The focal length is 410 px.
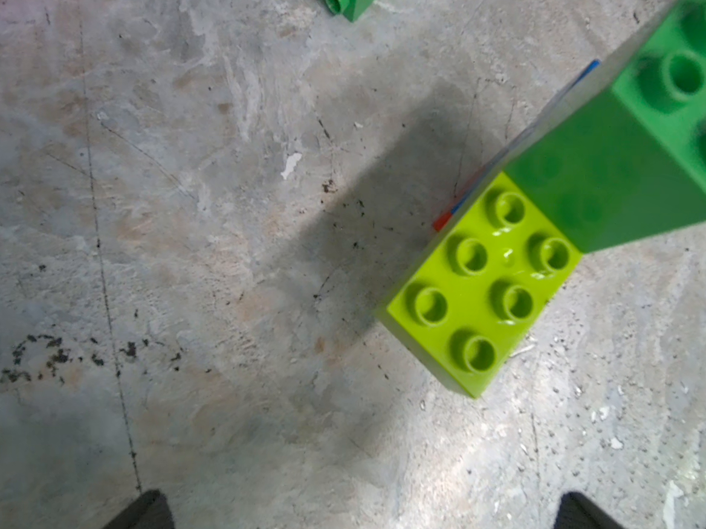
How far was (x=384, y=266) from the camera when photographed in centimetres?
15.9

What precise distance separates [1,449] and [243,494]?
0.078 metres

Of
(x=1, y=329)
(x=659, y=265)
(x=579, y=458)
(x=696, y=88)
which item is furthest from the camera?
(x=659, y=265)

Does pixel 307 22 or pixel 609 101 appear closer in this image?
pixel 609 101

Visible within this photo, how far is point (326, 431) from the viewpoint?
0.480ft

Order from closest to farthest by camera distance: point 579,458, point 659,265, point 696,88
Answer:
point 696,88 → point 579,458 → point 659,265

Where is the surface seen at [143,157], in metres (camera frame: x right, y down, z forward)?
(-0.077, -0.037, 0.152)

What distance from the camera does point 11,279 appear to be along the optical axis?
0.140 meters

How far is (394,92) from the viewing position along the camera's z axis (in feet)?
0.567

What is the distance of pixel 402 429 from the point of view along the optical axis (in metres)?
0.150

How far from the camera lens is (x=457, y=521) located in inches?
5.82

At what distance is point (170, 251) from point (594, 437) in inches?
6.99

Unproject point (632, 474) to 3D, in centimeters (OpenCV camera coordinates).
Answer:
(11.3, 8.0, 16.0)

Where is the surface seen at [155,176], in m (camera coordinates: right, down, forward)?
(-0.072, -0.030, 0.152)

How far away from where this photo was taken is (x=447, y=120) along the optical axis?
174 millimetres

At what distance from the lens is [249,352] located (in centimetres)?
14.7

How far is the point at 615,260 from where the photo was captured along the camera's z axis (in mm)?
177

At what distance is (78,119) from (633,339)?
0.766 feet

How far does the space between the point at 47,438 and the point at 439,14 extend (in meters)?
0.215

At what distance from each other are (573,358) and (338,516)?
10.9 centimetres

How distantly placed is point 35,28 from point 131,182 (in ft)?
0.214

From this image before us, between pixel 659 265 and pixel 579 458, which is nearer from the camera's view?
pixel 579 458
